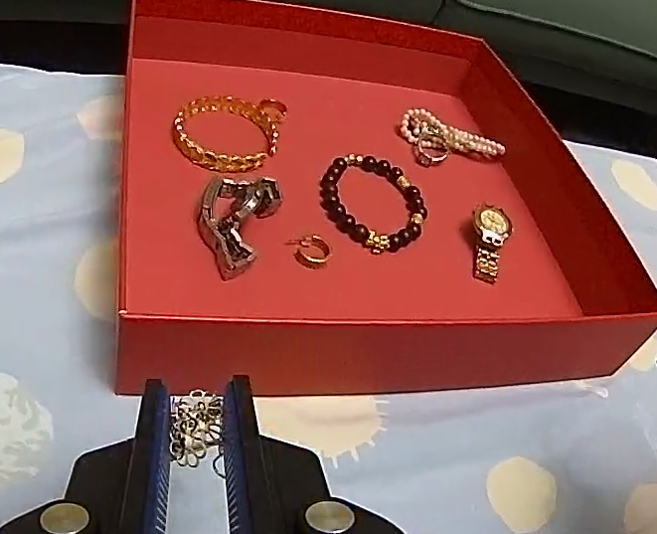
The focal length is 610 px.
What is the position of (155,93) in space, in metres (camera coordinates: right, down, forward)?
(-0.097, -0.100, 0.335)

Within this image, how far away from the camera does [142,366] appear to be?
7.74 inches

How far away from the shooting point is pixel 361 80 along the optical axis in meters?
0.407

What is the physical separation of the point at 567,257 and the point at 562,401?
3.63 inches

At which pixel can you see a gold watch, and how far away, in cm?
(488, 237), 31.5 cm

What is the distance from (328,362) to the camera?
0.215 meters

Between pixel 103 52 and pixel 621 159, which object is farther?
pixel 103 52

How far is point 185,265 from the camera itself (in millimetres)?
259

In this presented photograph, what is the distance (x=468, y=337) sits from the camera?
8.74 inches

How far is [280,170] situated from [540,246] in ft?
0.506

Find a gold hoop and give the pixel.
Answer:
[309,252]

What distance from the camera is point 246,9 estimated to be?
0.351m

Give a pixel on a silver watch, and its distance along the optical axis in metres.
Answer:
(235, 227), 0.264 metres

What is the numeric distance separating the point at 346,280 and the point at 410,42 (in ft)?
0.650

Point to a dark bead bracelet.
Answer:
(374,202)

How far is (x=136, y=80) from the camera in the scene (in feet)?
1.114

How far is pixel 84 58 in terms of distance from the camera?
103.6cm

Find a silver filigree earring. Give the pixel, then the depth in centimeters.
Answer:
(195, 436), 14.0 centimeters

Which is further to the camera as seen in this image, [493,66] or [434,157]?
[493,66]

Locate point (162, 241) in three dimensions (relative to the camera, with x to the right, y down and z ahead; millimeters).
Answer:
(-73, -11, 264)

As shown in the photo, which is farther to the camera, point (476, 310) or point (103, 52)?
point (103, 52)

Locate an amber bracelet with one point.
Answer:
(225, 132)
